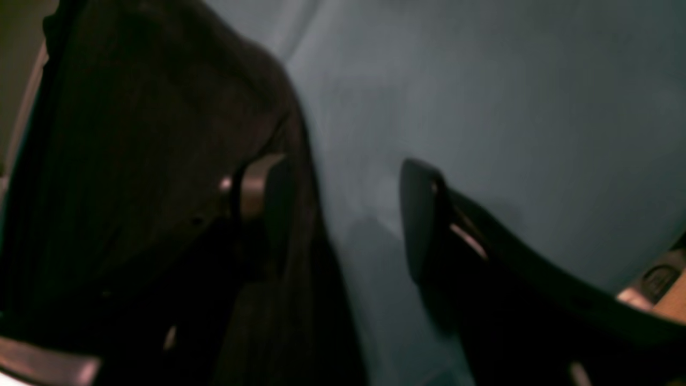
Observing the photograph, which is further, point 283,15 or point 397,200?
point 283,15

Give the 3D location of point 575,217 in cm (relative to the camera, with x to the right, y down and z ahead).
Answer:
(7.6, 0.8, 9.6)

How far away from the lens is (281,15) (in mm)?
175

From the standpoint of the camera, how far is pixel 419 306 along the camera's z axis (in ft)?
0.381

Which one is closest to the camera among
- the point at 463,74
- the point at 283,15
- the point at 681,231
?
the point at 681,231

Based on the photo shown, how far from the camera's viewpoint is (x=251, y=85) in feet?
0.536

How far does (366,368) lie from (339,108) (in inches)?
4.67

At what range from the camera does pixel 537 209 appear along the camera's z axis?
0.101m

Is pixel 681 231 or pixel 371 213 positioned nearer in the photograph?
pixel 681 231

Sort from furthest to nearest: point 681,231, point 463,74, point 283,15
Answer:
point 283,15
point 463,74
point 681,231

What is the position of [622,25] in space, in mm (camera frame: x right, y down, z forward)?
(90, -54, 93)

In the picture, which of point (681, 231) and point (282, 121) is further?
point (282, 121)

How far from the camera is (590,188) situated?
94 millimetres

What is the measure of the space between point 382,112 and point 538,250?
0.269 feet

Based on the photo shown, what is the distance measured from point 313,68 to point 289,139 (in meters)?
0.041

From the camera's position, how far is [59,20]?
1.347 ft

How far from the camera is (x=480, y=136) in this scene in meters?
0.112

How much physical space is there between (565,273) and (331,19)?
153 millimetres

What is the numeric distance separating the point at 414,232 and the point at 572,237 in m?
0.051

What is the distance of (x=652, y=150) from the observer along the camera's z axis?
8.8 cm

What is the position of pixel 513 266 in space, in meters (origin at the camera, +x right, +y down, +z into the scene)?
(0.035, 0.015, 0.061)

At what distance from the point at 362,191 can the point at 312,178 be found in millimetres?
29

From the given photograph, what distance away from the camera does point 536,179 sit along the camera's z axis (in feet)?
0.335
